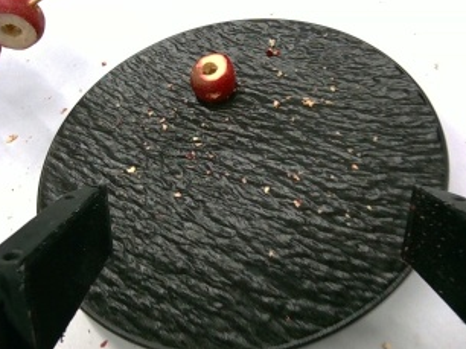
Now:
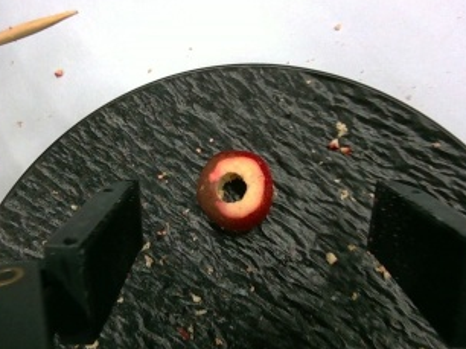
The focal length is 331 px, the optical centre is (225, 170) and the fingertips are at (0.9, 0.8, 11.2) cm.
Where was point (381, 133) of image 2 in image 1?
[295, 40]
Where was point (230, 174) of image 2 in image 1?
[208, 63]
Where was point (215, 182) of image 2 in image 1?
[199, 67]
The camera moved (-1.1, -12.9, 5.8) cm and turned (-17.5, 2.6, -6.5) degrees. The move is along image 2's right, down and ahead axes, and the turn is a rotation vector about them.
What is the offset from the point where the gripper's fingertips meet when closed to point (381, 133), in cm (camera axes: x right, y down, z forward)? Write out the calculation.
Same point in image 1: (295, 40)
Lens distortion: small
Without the rotation = (295, 40) rotated by (17.5, -2.6, 6.5) degrees = (314, -84)
Parallax in y = -84 - 133 = -217 px
Pixels from centre = -84 - 170 = -254 px
Depth = (focal length * move down - pixels from centre * move ahead) / parallax = (331 * (-12.9) - (-254) * 5.8) / (-217) = (-4269.9 - (-1473.2)) / (-217) = -2796.7 / (-217) = 12.9 cm
Right of the camera = (x - centre x) * depth / focal length = (381 - 225) * 12.9 / 331 = 6.1 cm
Down from the camera = (y - centre y) * depth / focal length = (133 - 170) * 12.9 / 331 = -1.4 cm
From the fingertips = (right, down, depth) - fingertips = (6.1, -1.4, 12.9) - (0.9, 0.8, 11.2) = (5.2, -2.2, 1.7) cm
If I closed now, would that point be between the fingertips? no
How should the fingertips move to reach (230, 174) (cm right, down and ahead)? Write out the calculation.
Same point in image 1: (208, 63)
Lens distortion: small
Without the rotation = (208, 63) rotated by (17.5, -2.6, 6.5) degrees = (209, -68)
Parallax in y = -68 - 174 = -242 px
Pixels from centre = -68 - 170 = -238 px
Depth = (focal length * move down - pixels from centre * move ahead) / parallax = (331 * (-12.9) - (-238) * 5.8) / (-242) = (-4269.9 - (-1380.4)) / (-242) = -2889.5 / (-242) = 11.9 cm
Right of the camera = (x - centre x) * depth / focal length = (230 - 225) * 11.9 / 331 = 0.2 cm
Down from the camera = (y - centre y) * depth / focal length = (174 - 170) * 11.9 / 331 = 0.1 cm
From the fingertips = (right, down, depth) - fingertips = (0.2, 0.1, 11.9) - (0.9, 0.8, 11.2) = (-0.7, -0.7, 0.7) cm
If I closed now, would that point be between the fingertips? maybe
